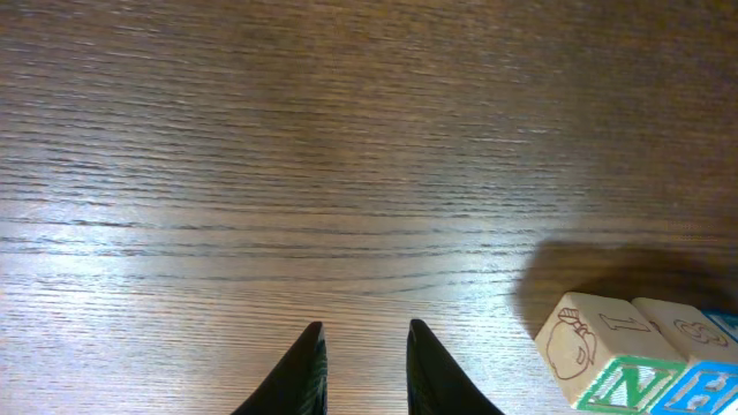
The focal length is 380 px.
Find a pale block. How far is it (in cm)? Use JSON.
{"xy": [614, 362], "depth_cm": 12.6}
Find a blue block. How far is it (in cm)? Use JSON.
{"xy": [703, 392], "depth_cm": 13.4}
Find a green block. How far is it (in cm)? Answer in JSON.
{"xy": [637, 379], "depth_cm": 12.9}
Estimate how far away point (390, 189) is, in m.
0.120
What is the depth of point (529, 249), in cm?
13.5
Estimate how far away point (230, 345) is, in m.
0.148
